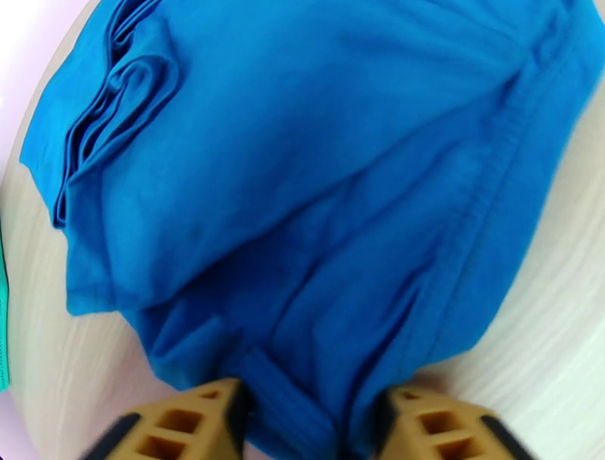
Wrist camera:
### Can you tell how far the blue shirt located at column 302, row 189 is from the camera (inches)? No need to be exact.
4 inches.

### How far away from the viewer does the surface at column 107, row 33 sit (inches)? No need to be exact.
5 inches.

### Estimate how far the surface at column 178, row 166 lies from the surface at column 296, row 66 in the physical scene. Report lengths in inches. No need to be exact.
2 inches.

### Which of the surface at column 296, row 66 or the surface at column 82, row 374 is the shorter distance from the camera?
The surface at column 296, row 66.

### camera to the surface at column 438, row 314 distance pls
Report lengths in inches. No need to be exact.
3 inches.

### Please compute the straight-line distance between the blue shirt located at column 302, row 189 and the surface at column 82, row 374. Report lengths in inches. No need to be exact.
8 inches.

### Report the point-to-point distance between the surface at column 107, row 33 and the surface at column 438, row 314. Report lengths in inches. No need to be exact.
8 inches.

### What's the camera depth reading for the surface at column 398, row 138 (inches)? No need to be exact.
3 inches.

